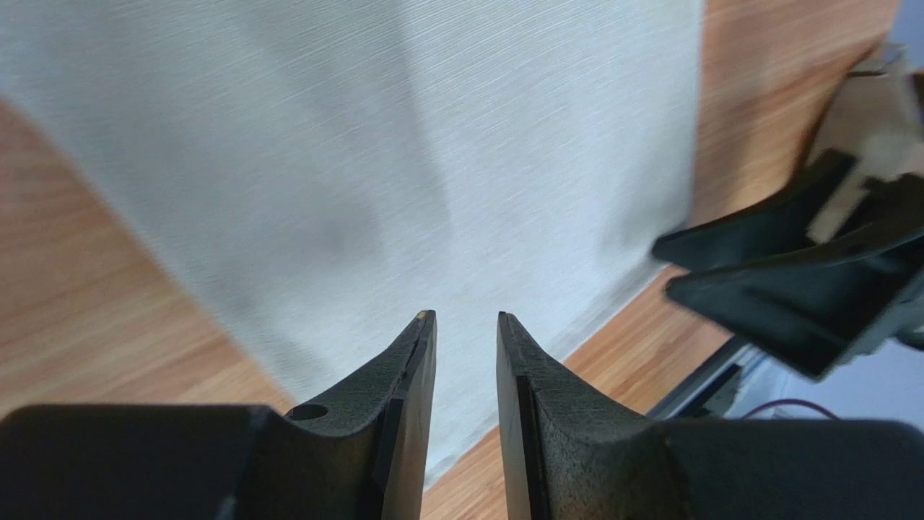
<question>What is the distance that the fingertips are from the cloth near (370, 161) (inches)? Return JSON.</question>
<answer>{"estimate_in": 2.6}</answer>
